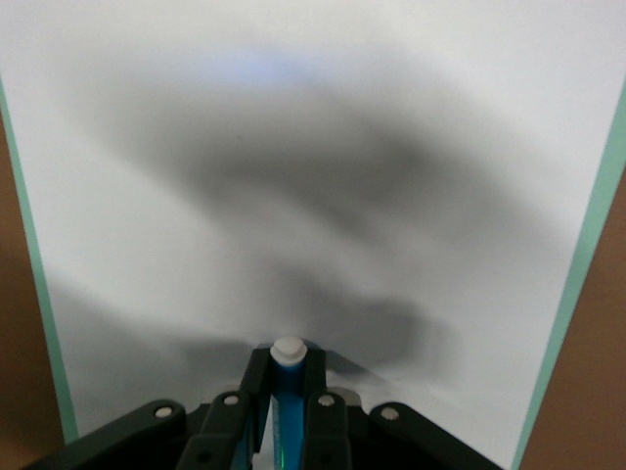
Q: Judging by depth only, is the surface at <141, 290> nearer to the viewer than the surface at <269, 141>? Write 1 for yes and 0 for no.
A: 0
Q: The surface at <558, 130> is how far from the camera? Reply in plain English.
A: About 127 mm from the camera.
Q: Compute the depth of the surface at <604, 127> in camera coordinates. Reply in plain English.
A: The camera is 125 mm from the surface at <604, 127>.
Q: Camera distance of the surface at <29, 331>? Reply in plain English.
A: Approximately 171 mm.
Q: At what distance from the camera does the surface at <541, 395> appear? Reply in plain English.
A: About 161 mm from the camera.
